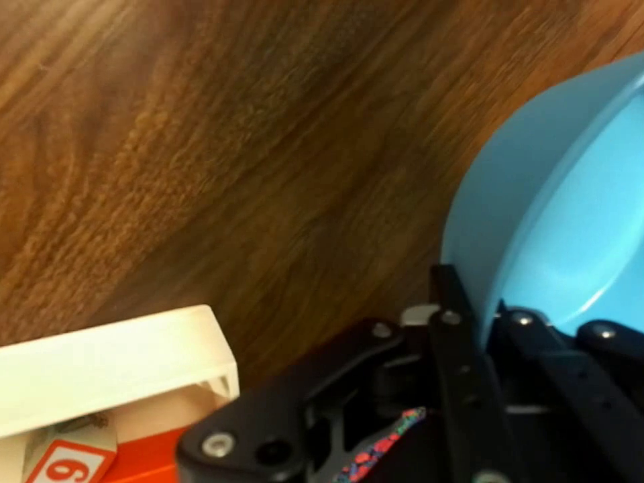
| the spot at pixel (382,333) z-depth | 0.12 meters. |
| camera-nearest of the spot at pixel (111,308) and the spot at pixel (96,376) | The spot at pixel (96,376). |
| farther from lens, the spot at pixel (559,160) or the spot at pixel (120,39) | The spot at pixel (120,39). |
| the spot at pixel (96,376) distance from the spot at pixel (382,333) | 0.16 meters. |
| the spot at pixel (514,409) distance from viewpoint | 0.09 meters. |
